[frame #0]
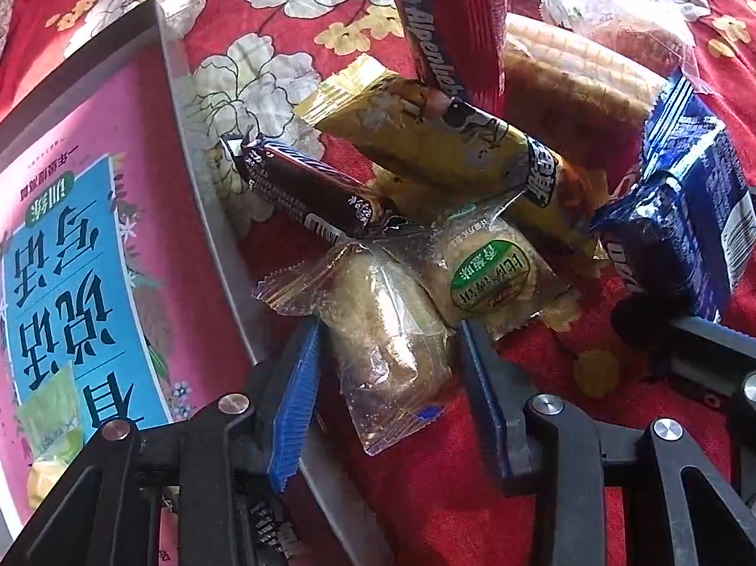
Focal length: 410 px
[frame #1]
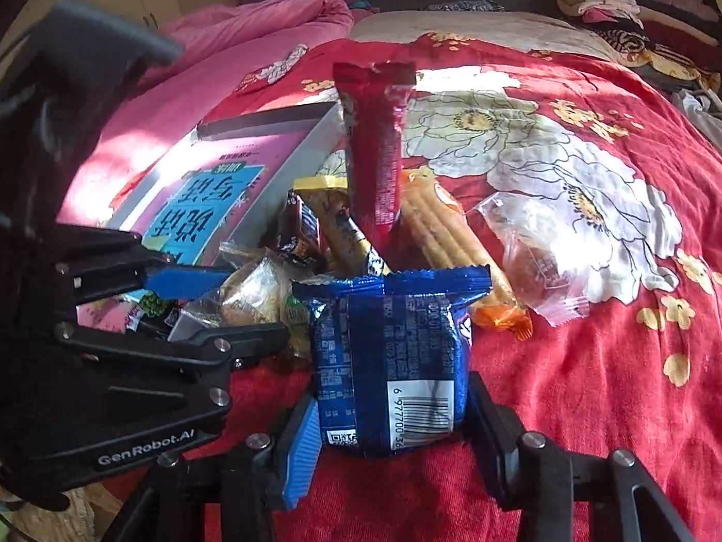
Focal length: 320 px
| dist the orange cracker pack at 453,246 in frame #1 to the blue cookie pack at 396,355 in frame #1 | 2 inches |
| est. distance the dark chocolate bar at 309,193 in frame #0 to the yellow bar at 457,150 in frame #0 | 2 inches |
